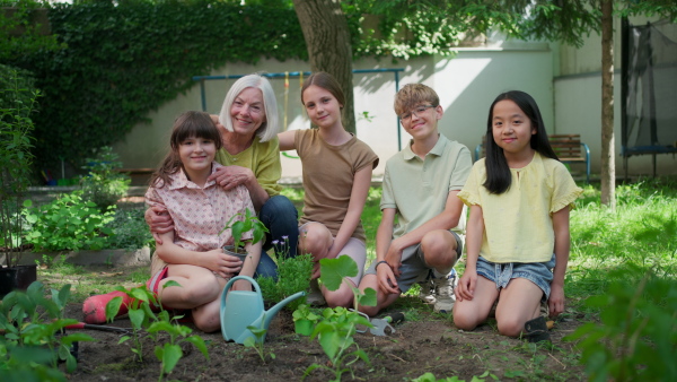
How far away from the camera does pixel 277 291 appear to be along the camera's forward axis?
2576 mm

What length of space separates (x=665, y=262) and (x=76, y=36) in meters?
9.76

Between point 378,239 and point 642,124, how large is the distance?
585cm

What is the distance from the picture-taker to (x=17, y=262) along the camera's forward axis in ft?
10.7

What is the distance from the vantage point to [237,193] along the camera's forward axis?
9.17 ft

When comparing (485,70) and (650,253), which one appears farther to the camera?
(485,70)

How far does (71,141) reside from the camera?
35.0 feet

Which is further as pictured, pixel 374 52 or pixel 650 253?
pixel 374 52

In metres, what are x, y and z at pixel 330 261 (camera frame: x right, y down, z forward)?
(-0.03, 0.24, 2.12)

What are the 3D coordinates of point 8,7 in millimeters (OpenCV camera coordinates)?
(-4801, -2667, 9148)

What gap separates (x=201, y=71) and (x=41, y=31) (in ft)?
8.55

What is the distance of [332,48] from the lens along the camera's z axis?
19.2ft

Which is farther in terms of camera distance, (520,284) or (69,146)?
(69,146)

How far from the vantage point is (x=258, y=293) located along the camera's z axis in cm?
228

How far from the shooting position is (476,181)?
8.93 ft

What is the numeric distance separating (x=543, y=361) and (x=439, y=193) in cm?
98

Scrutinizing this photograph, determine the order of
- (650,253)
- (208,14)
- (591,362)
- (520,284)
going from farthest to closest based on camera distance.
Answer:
1. (208,14)
2. (650,253)
3. (520,284)
4. (591,362)

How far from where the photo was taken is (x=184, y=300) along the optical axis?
8.08 feet

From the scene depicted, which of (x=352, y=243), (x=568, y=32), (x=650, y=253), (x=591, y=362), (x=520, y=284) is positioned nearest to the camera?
(x=591, y=362)

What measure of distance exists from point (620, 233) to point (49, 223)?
3.96 meters

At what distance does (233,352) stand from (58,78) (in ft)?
31.6

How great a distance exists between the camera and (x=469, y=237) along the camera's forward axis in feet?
8.64

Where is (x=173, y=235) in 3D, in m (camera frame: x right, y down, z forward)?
(-0.72, 0.19, 2.72)
